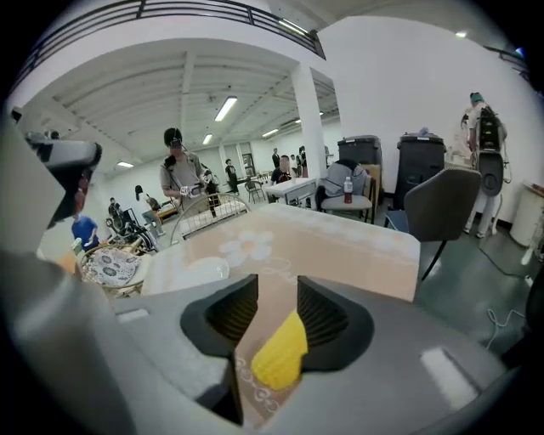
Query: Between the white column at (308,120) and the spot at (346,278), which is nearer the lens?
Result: spot at (346,278)
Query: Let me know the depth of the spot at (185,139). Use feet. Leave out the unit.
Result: 12.4
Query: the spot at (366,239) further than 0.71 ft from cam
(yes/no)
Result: yes
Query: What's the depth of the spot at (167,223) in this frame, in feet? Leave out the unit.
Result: 13.2
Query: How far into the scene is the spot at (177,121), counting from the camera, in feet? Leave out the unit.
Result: 7.9
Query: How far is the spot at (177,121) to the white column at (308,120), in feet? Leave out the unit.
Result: 10.8
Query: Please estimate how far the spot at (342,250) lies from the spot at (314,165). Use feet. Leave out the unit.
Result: 6.2
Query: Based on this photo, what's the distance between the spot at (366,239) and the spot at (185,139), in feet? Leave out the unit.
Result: 18.7
